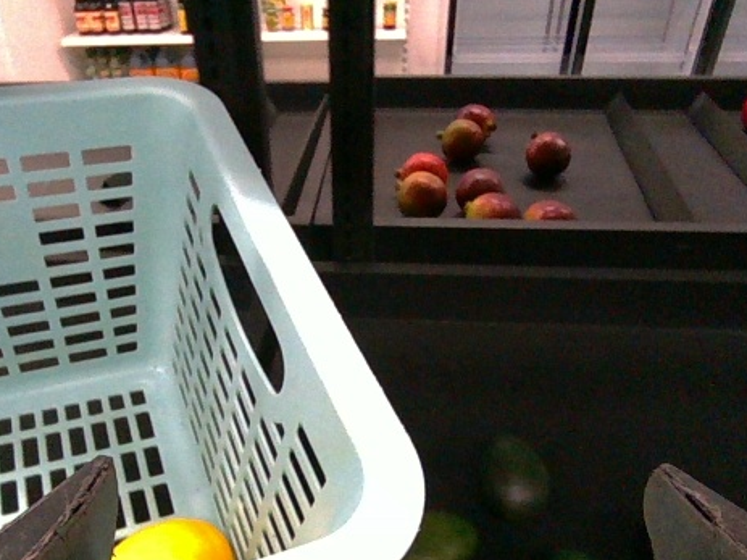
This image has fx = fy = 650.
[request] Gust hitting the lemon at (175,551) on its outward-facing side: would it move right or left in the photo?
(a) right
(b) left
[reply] a
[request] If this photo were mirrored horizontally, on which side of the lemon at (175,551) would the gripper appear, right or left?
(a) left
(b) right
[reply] a
